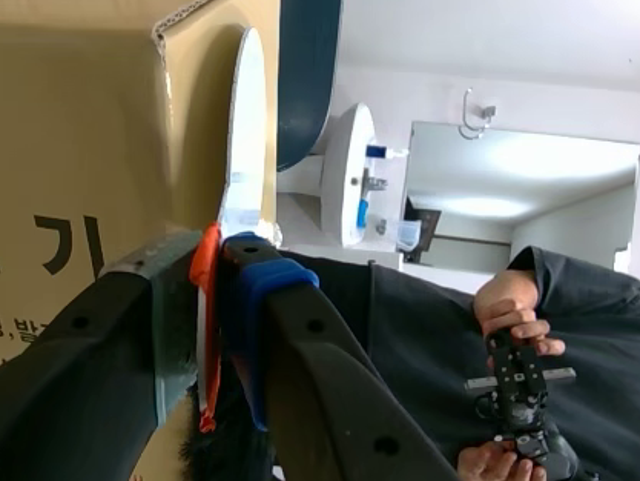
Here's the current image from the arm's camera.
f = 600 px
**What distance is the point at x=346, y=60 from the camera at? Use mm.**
around 2565mm

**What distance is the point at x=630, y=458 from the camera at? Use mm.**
around 920mm

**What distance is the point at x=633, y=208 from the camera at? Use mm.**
around 2429mm

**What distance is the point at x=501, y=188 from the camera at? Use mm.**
around 3041mm

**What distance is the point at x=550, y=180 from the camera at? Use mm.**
around 2833mm

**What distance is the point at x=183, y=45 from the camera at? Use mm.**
around 112mm

